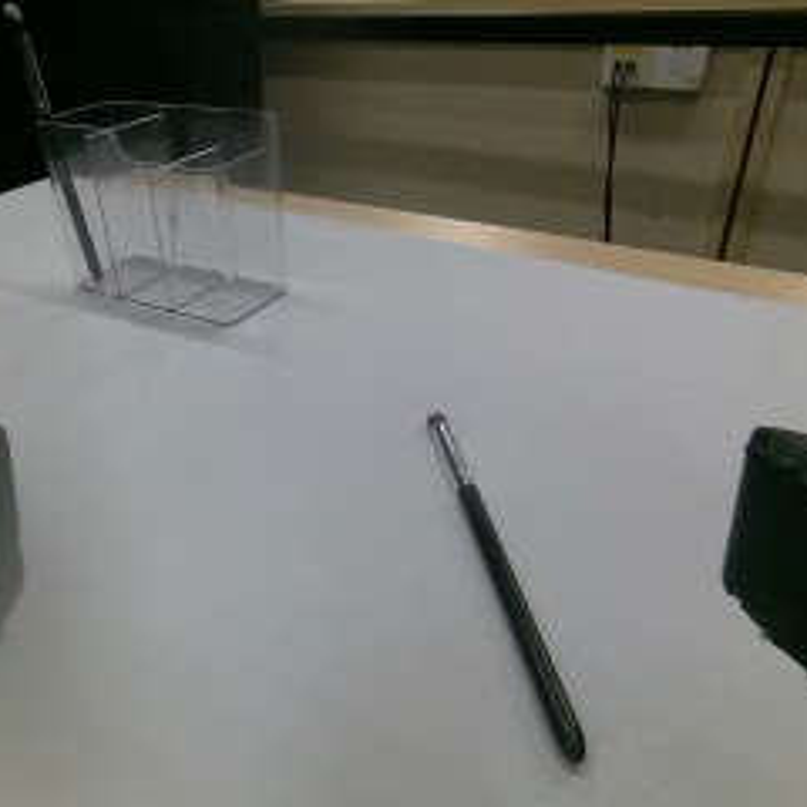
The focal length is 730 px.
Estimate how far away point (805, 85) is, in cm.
119.9
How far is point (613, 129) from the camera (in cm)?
134.6
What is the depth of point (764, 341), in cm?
34.5
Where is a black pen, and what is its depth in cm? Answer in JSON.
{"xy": [559, 714], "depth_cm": 18.2}
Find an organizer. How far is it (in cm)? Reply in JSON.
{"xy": [166, 176], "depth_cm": 36.3}
